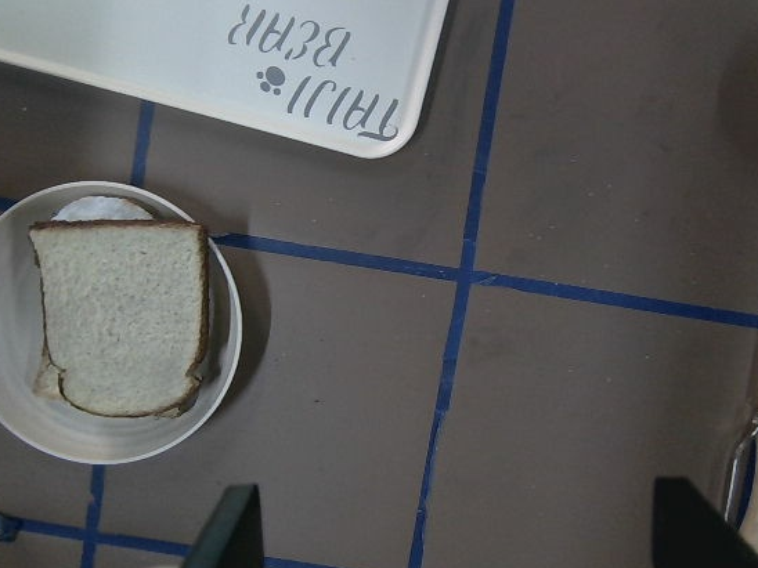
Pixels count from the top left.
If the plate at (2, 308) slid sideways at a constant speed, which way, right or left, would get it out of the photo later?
right
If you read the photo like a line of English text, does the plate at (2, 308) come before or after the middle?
before
